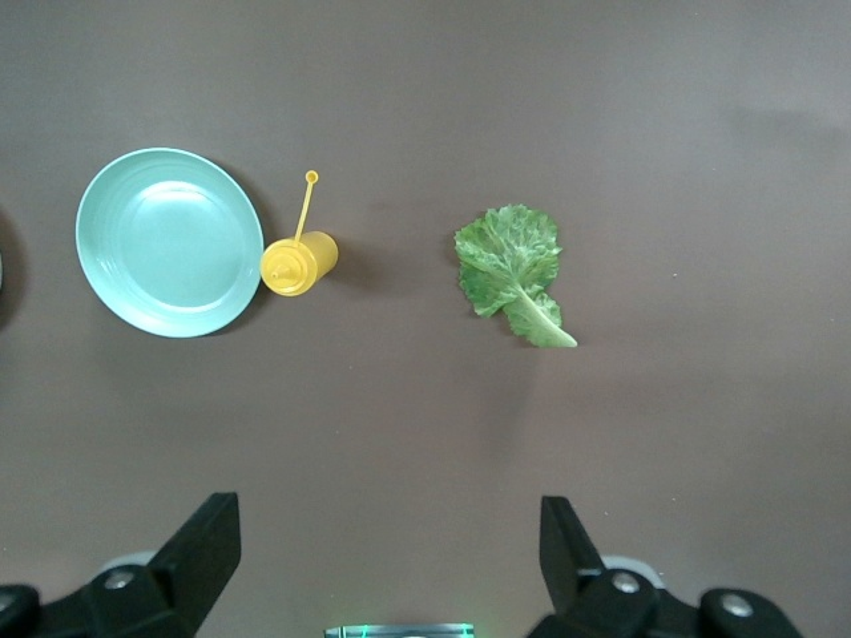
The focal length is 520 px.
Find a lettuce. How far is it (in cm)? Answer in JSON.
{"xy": [507, 251], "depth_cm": 55.1}
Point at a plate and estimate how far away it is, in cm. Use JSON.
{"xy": [169, 235], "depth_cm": 55.7}
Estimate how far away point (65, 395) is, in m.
0.604
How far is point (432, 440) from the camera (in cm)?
61.7
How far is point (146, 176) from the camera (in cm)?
53.8
